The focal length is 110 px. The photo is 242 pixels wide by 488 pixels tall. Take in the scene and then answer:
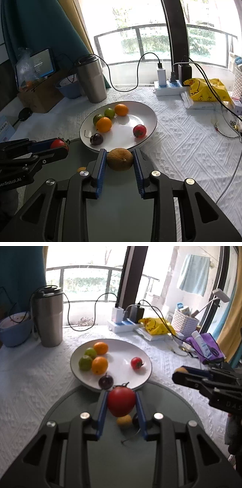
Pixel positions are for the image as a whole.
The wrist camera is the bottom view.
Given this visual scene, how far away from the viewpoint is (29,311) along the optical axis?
0.267 meters

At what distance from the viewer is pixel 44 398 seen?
17.3 centimetres

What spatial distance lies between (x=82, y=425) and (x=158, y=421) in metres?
0.054

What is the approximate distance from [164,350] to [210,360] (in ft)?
0.689

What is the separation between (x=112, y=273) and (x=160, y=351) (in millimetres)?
1839

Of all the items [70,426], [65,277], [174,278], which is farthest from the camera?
[174,278]

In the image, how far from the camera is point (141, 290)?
5.704ft

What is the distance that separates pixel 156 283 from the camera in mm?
1643

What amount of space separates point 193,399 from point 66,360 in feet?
1.066

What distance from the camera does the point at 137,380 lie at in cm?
23.5

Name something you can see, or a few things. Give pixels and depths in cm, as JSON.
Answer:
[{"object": "dark round tray", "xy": [66, 413], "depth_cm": 16.4}, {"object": "small yellow fruit", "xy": [124, 420], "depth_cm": 15.7}, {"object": "red tomato", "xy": [121, 401], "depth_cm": 10.6}]

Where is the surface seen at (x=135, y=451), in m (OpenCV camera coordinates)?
(0.022, 0.129, 0.138)

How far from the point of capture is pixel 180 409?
205 mm

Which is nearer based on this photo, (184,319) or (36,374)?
(36,374)

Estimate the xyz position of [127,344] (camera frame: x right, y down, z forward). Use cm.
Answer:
(1.6, -5.9, 30.3)

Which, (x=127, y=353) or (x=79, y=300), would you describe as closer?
(x=127, y=353)

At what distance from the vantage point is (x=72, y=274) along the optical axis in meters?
1.175

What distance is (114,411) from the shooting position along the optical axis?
0.351 ft
